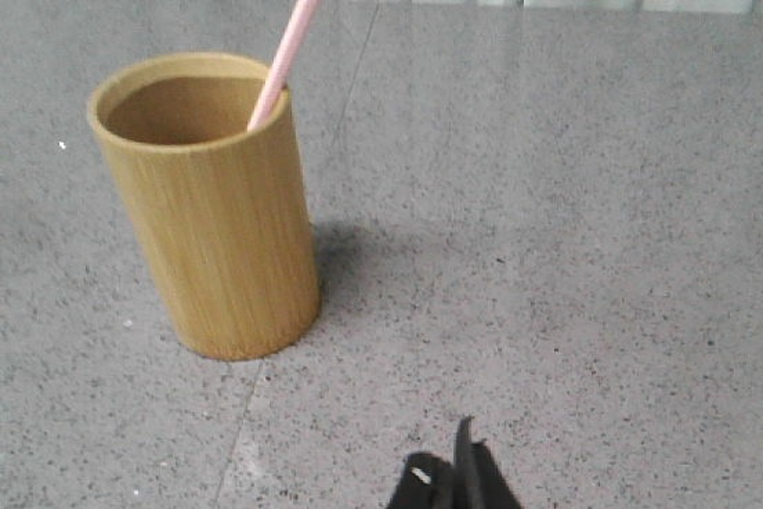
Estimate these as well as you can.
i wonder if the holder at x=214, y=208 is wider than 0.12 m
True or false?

false

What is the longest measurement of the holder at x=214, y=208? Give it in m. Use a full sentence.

The estimated length of the holder at x=214, y=208 is 0.150 m.

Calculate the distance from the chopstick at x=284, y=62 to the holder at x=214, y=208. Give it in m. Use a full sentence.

In the real scene, the chopstick at x=284, y=62 and the holder at x=214, y=208 are separated by 0.068 m, point to point.

